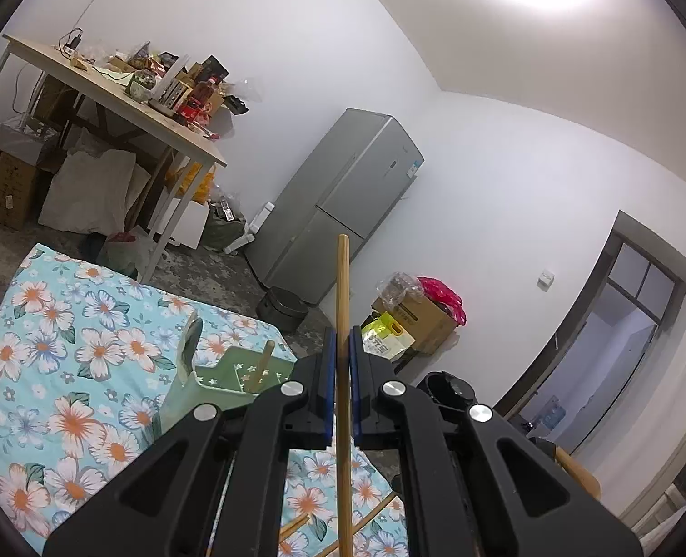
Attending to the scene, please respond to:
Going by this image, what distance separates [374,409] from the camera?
7.8cm

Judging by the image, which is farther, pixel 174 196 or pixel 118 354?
pixel 174 196

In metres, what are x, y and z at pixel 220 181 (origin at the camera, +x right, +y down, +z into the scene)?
(-1.000, -0.781, 2.014)

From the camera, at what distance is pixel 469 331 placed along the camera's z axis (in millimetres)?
1714

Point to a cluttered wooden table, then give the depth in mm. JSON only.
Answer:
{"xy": [160, 124], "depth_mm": 632}

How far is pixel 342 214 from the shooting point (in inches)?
82.62

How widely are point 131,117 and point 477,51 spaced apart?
8.758ft

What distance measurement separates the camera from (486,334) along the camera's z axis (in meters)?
1.64

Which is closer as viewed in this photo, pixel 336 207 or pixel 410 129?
pixel 336 207

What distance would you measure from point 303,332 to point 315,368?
6.256 ft

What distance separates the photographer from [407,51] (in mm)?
2116

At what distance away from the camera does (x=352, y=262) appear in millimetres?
2531

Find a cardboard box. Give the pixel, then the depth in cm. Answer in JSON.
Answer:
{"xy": [424, 314], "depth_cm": 161.7}

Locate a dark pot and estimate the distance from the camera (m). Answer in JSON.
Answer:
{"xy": [283, 305], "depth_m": 1.638}

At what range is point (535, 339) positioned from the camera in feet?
4.66

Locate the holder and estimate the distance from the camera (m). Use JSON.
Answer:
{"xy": [224, 382], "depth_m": 0.279}

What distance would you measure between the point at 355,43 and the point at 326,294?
7.826 feet

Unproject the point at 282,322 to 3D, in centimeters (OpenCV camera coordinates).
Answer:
(-37.3, 27.3, 168.2)

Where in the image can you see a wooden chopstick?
[343, 287]

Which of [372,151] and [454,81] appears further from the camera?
[454,81]

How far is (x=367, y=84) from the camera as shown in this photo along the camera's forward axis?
7.103ft

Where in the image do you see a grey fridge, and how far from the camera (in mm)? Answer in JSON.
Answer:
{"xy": [342, 196], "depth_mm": 2005}

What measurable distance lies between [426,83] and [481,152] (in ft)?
3.93
